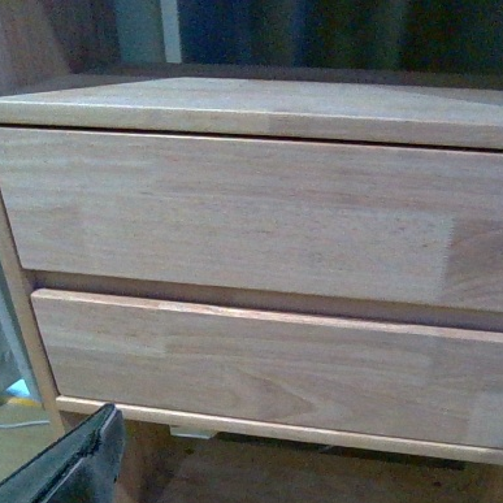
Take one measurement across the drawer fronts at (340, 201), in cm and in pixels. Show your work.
Physical size ≈ 12.7 cm
Opposite edges: (336, 296), (344, 144)
Size in pixels = sqrt((344 - 336)^2 + (296 - 144)^2) = 152 px
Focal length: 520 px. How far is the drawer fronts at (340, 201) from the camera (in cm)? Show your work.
Depth = focal length * physical size / size in pixels = 520 * 12.7 / 152 = 43.4 cm
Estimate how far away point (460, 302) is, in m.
0.433
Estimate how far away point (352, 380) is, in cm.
49.1
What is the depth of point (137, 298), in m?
0.494
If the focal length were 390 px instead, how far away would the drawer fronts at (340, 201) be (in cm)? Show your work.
Depth = focal length * physical size / size in pixels = 390 * 12.7 / 152 = 32.6 cm
